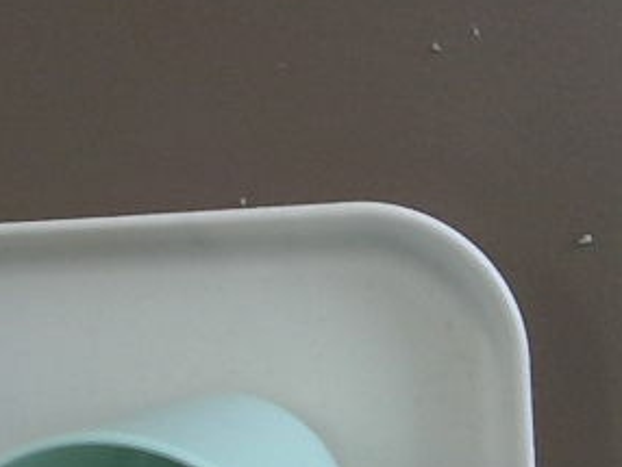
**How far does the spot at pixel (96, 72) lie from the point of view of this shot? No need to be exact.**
Approximately 0.24 m.

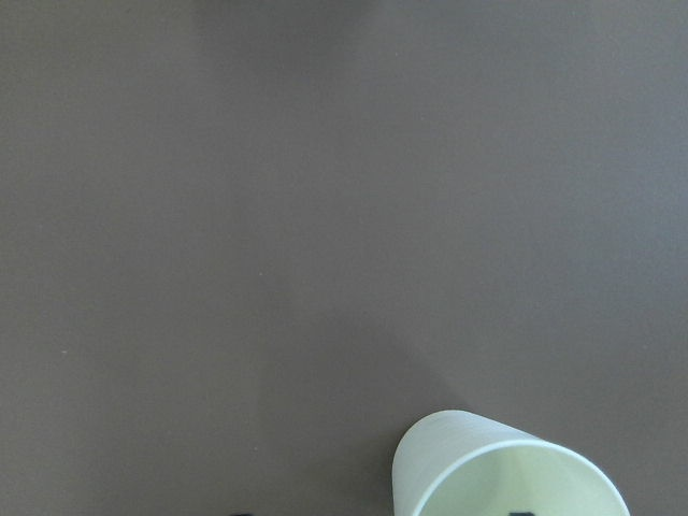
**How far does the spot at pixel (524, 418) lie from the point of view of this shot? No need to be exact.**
Approximately 0.25 m.

